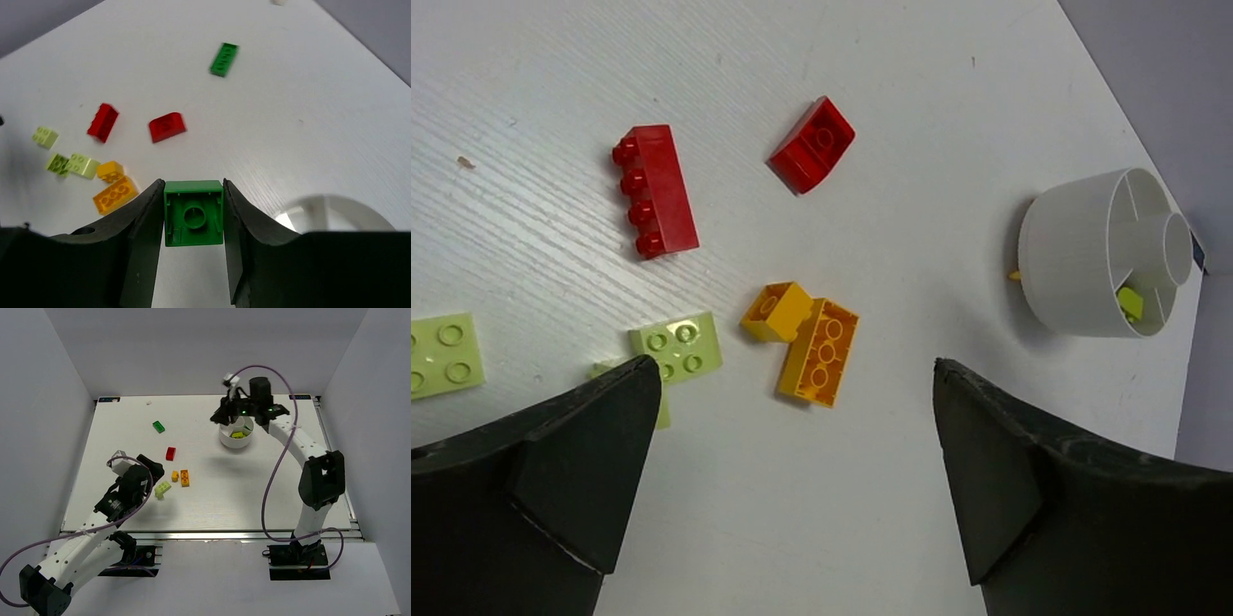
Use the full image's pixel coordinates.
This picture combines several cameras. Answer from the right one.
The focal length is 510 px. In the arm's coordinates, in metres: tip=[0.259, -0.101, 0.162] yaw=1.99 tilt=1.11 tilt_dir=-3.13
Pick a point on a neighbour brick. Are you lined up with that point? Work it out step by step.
Neighbour brick: pixel (653, 190)
Spot straight below the gripper: (627, 360)
Gap right in the image ≈ -0.001 m
Gap up in the image ≈ 0.084 m
Image right, in the arm's axes = (cos(yaw), sin(yaw)) = (cos(1.99), sin(1.99)) = (-0.407, 0.913)
Image up, in the arm's axes = (-sin(yaw), cos(yaw)) = (-0.913, -0.407)
Move = gap right × image right + gap up × image up = -0.001 × (-0.407, 0.913) + 0.084 × (-0.913, -0.407) = (-0.076, -0.035) m
New position = tip + move = (0.259, -0.101) + (-0.076, -0.035) = (0.183, -0.136) m
Length of the move = √((-0.076)² + (-0.035)²) = 0.084 m
Lined up (within 0.02 m)? 0.084 ≥ 0.02, so no
